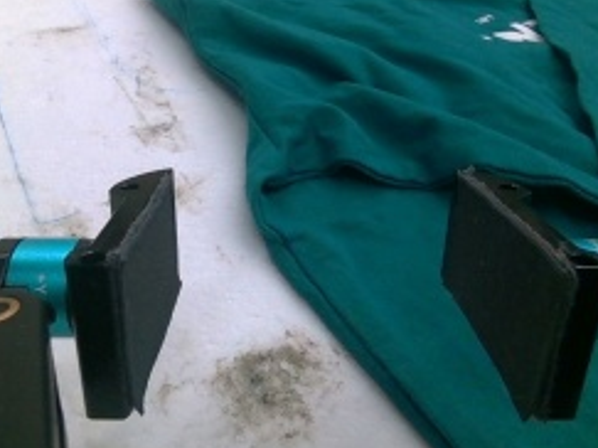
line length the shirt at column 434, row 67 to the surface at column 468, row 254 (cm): 14
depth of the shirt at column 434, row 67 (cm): 22
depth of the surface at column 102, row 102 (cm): 21
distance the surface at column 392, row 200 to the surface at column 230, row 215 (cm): 5
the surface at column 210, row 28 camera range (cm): 23
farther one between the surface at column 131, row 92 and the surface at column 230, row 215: surface at column 131, row 92
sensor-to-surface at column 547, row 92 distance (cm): 23
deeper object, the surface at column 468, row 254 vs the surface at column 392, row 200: surface at column 392, row 200
